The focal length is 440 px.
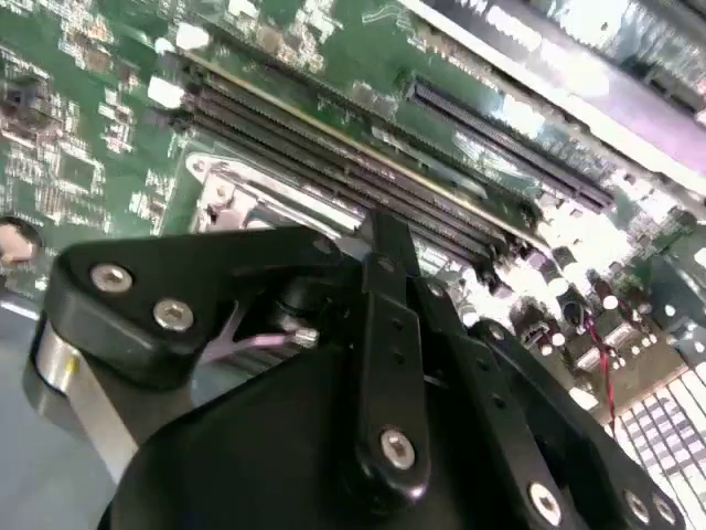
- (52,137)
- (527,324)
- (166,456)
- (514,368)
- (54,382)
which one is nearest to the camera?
(166,456)

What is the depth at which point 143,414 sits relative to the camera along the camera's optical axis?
0.226 feet

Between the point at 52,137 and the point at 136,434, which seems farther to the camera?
the point at 52,137

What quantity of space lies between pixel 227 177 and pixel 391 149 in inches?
2.67

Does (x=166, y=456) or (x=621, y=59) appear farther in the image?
(x=621, y=59)

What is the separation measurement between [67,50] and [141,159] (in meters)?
0.047

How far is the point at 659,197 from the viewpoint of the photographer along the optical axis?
0.622ft

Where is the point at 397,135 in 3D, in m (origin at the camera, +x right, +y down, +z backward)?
(0.018, -0.050, -0.175)

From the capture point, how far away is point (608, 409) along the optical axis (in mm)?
216

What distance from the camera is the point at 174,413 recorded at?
0.071 m

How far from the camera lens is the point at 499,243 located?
199 millimetres

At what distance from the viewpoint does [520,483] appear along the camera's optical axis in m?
0.067

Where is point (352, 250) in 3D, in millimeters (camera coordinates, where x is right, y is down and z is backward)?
(0, -3, -130)

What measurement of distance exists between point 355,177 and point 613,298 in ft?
0.469

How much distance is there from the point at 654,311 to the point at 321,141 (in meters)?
0.177

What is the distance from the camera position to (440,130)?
0.171 meters

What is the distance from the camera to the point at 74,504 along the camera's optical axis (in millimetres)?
169

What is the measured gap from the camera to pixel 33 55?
167 mm

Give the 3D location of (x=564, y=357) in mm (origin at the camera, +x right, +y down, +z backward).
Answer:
(114, 51, -233)

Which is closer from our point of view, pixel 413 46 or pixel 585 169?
pixel 413 46

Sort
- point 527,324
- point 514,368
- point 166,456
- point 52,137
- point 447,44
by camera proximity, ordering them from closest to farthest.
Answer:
point 166,456 → point 514,368 → point 447,44 → point 52,137 → point 527,324

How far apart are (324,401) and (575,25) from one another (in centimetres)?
15.8

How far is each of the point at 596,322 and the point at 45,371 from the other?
232 millimetres
